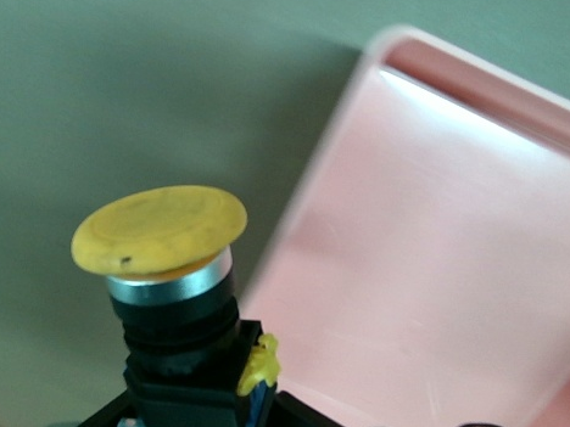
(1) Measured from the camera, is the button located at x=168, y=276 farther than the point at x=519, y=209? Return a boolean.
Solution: false
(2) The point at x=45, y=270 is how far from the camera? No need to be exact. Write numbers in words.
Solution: thirty-six centimetres
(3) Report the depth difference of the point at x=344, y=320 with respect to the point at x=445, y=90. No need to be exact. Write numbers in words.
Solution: six centimetres
